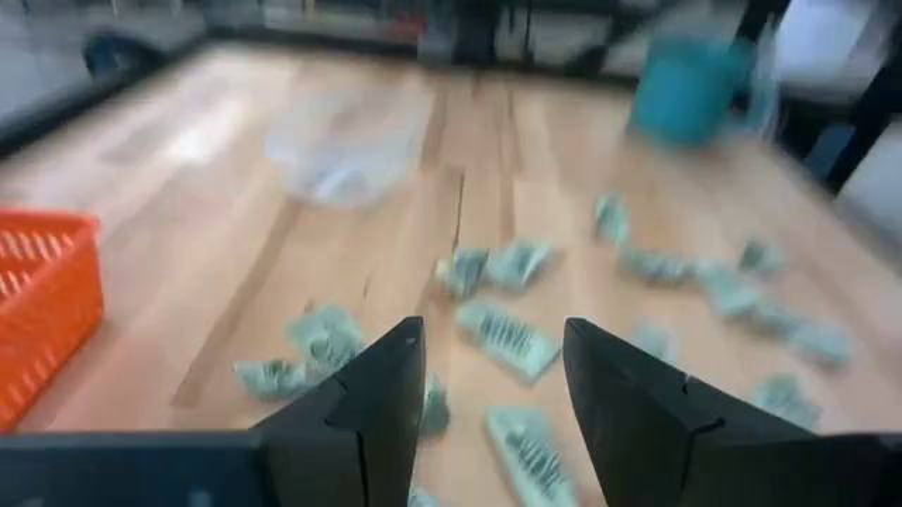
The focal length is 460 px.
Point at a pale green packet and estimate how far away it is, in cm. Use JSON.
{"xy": [517, 424], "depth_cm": 21.3}
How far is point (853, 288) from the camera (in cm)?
31.6
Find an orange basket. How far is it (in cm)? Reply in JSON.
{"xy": [51, 296], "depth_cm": 20.3}
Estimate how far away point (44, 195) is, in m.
0.312
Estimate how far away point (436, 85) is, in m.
0.522
